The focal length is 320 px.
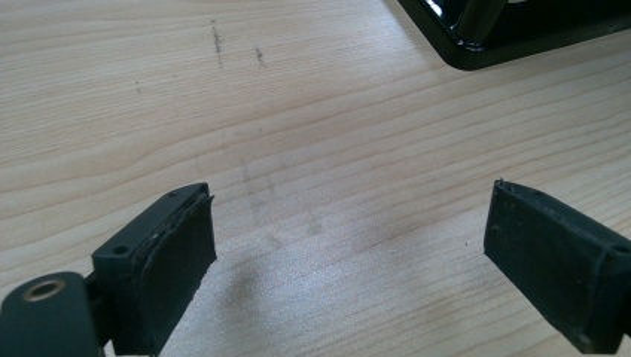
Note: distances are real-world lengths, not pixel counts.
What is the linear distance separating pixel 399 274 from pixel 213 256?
0.07 metres

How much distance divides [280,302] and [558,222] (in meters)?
0.09

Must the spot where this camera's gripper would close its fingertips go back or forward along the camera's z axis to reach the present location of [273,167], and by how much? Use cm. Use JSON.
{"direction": "forward", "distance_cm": 2.7}

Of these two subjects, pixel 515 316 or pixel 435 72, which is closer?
pixel 515 316

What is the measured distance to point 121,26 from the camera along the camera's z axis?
18.6 centimetres

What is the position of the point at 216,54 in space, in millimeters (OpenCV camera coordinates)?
(-54, -67, 174)

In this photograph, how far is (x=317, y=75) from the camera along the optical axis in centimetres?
16.7

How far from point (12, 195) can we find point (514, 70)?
24.2cm

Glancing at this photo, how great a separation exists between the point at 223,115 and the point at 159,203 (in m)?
0.08

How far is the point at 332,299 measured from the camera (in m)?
0.11

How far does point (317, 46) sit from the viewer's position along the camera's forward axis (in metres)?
0.18

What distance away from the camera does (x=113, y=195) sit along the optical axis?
0.13 meters

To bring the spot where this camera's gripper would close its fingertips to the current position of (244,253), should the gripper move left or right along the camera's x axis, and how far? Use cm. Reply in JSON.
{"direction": "left", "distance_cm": 3.6}

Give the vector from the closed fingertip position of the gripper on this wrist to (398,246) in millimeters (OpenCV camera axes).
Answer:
(22, 18, 10)

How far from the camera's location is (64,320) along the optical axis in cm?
5.1

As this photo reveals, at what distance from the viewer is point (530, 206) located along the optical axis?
3.01 inches

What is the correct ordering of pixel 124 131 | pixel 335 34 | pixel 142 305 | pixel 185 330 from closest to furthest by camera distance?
pixel 142 305, pixel 185 330, pixel 124 131, pixel 335 34

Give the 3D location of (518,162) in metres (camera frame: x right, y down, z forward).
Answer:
(0.090, -0.007, 0.142)

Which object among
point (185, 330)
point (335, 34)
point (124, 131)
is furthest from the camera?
point (335, 34)

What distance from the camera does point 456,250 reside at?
12.2cm

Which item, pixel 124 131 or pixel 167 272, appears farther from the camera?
pixel 124 131

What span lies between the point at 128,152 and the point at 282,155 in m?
0.07

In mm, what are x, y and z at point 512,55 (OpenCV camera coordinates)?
(104, -65, 170)

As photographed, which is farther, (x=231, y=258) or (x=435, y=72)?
(x=435, y=72)

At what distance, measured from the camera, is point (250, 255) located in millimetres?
122

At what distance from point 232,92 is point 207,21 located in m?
0.06

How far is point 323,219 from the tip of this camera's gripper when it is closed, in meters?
0.02
